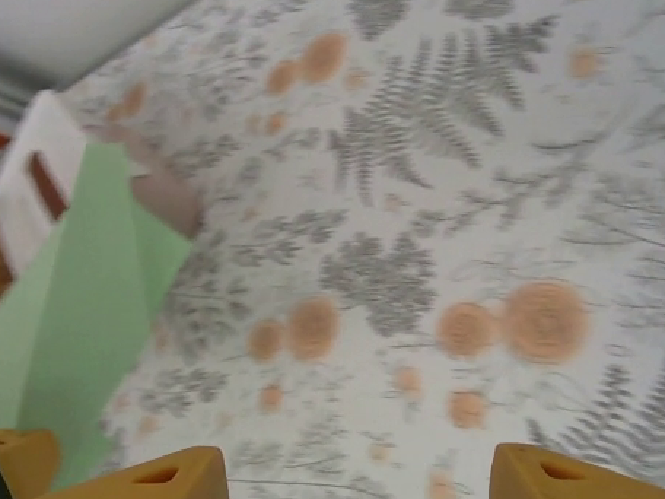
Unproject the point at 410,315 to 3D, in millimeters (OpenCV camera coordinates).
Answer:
(43, 37, 314)

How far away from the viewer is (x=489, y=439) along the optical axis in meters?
0.268

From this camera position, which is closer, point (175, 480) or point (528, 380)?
point (175, 480)

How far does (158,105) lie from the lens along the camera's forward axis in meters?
0.560

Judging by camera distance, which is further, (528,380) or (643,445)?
(528,380)

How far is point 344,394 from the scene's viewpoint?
33.1 centimetres

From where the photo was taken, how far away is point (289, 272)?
386 mm

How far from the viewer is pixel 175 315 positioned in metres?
0.459

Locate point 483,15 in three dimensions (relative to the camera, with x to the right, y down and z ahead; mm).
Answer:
(88, -136, 332)

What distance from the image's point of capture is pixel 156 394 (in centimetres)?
45.1

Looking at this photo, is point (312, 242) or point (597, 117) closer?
point (597, 117)

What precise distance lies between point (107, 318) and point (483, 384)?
192 millimetres

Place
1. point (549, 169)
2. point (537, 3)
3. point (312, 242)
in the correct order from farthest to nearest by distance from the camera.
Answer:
1. point (312, 242)
2. point (537, 3)
3. point (549, 169)

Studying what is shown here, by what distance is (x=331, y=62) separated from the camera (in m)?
0.409

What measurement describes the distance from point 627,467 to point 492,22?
9.52 inches

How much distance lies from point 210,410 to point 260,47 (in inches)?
11.25

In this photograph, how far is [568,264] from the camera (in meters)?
0.264

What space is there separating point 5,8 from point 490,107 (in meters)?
0.621

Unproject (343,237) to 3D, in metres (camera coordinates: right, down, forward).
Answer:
(0.007, -0.008, 0.361)

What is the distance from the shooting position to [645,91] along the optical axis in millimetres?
260

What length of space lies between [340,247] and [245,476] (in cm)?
15.9

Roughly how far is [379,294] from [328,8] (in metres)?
0.226

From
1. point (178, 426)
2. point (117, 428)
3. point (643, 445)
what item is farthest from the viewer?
point (117, 428)
